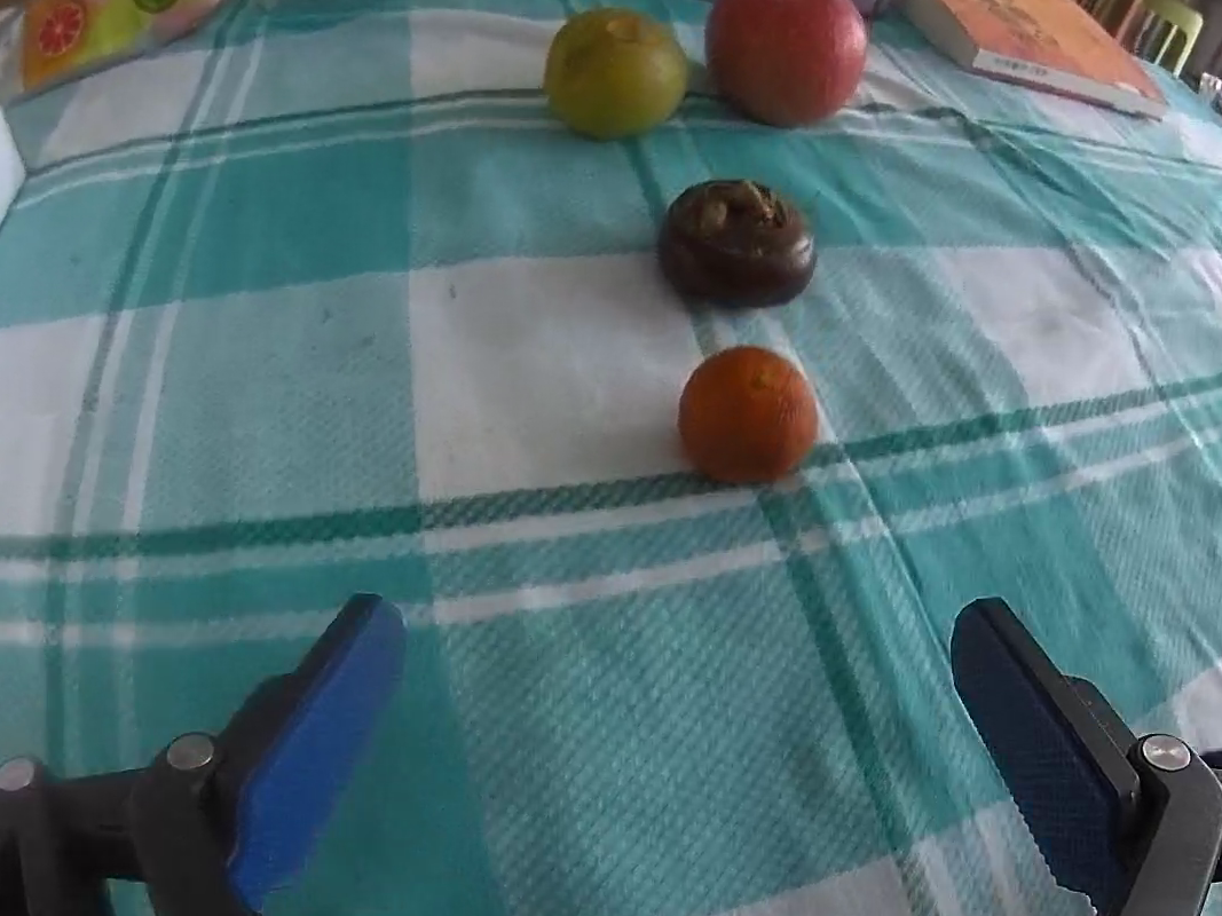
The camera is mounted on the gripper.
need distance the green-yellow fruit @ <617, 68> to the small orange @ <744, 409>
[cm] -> 13.3 centimetres
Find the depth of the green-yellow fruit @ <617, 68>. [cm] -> 21.6 centimetres
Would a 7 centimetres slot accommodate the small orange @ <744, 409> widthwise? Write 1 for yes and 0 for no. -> 1
